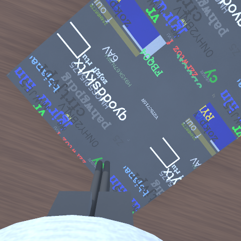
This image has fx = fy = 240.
Between pixel (233, 152) and the book seen at (158, 84), the one lying at greater depth is pixel (233, 152).
The straight-line distance between pixel (106, 37) and the book seen at (158, 84) is 5.6 cm.
The estimated depth of pixel (153, 137) from the camera is 20.5 cm.
